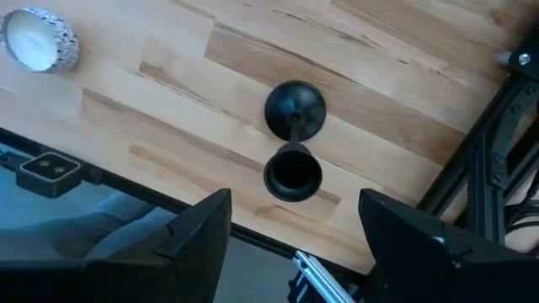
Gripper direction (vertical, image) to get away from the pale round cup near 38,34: down.
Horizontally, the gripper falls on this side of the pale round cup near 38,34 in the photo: right
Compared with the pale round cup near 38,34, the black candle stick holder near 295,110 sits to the right in the photo.
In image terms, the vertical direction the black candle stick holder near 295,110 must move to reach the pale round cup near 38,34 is up.
